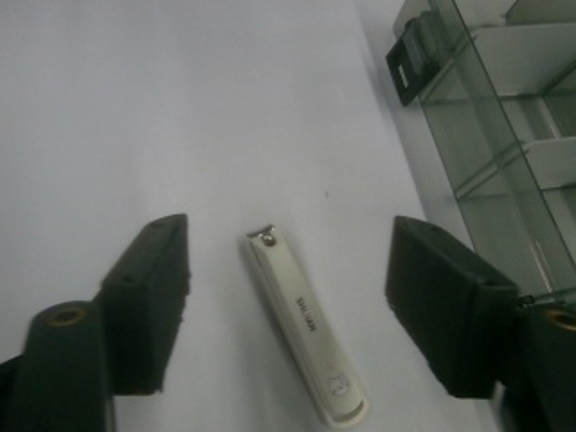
The scene depth at the spot at pixel (360, 195) is 16.3 centimeters.
In this image, the depth of the spot at pixel (506, 171) is roughly 13.8 centimeters.
The estimated depth of the spot at pixel (472, 40) from the camera is 14.7 centimeters.
Looking through the camera, the spot at pixel (9, 272) is about 12.9 centimeters away.
The camera's distance to the spot at pixel (425, 126) comes out to 18.1 centimeters.
The camera is separated from the spot at pixel (252, 254) by 14.6 centimeters.
In this image, the depth of the spot at pixel (197, 398) is roughly 12.5 centimeters.
